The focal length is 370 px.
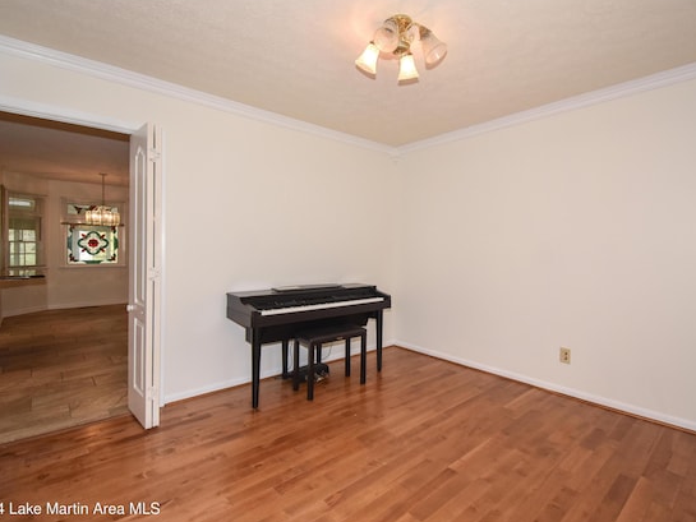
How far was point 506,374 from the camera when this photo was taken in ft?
11.5

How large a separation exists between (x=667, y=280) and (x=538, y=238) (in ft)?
3.21

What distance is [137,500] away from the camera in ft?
6.24

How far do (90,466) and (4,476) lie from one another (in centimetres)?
40

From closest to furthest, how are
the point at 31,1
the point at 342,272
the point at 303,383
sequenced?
1. the point at 31,1
2. the point at 303,383
3. the point at 342,272

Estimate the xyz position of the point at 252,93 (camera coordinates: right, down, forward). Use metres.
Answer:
(-0.77, -1.36, 3.07)

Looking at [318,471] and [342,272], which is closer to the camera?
[318,471]

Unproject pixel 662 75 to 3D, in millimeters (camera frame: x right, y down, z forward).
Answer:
(2219, -1306, 2510)

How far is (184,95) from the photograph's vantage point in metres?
3.02

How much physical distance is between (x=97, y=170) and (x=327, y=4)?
5.93 m

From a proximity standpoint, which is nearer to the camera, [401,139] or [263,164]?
[263,164]

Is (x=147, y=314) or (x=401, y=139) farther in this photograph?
(x=401, y=139)

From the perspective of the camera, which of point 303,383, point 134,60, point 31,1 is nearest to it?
point 31,1

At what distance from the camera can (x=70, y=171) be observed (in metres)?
6.47

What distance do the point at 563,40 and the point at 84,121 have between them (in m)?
3.14

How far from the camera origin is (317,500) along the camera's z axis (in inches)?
74.1

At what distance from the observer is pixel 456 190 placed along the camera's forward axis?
155 inches

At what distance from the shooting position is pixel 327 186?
157 inches

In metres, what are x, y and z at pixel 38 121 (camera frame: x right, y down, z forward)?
(-2.87, -1.30, 3.63)

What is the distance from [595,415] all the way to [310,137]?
3506mm

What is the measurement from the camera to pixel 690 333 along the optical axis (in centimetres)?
248

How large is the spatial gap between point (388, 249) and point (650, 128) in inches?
108

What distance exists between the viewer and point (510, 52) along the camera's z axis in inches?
90.8
